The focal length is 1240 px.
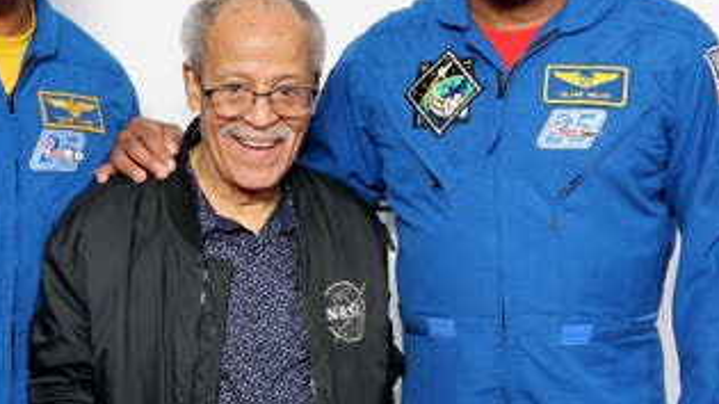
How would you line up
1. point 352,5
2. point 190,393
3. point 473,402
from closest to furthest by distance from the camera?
point 190,393 → point 473,402 → point 352,5

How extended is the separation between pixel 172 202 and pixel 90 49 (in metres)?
0.49

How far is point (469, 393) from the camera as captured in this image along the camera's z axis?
1.87 meters

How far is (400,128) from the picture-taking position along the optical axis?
6.45 ft

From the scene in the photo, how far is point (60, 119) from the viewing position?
1.91m

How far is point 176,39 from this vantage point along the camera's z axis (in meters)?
2.51

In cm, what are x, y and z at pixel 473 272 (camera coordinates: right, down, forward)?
(17, 11, 188)

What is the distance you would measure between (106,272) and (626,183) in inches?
31.3

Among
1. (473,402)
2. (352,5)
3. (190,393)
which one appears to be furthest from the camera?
(352,5)

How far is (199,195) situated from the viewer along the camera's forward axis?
1.71 m

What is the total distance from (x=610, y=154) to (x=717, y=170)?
0.16 meters

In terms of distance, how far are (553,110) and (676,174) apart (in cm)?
22

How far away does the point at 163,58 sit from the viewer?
2.51 meters

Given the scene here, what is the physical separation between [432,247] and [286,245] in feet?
0.99

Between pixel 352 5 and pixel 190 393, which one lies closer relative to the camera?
pixel 190 393

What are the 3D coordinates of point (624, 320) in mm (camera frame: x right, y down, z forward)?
(401, 181, 1897)

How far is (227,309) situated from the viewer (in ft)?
5.31

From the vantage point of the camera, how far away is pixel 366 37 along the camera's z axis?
2116 millimetres

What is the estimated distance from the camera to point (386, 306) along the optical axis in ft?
5.62

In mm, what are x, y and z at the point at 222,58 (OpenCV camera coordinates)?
(-184, -192, 1663)

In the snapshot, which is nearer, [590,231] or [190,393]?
[190,393]

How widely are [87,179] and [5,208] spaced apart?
15cm

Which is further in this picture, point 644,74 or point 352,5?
point 352,5
